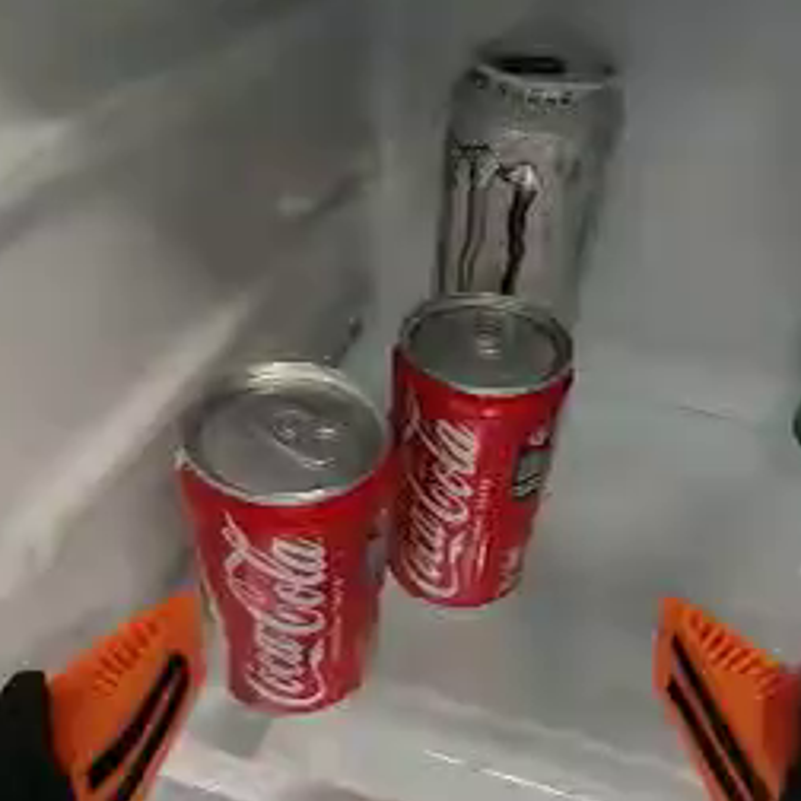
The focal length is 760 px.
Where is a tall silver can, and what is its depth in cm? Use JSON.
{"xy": [535, 119], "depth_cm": 26.8}
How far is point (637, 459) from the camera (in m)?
0.43
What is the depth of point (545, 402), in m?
0.24
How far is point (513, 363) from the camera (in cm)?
23.7
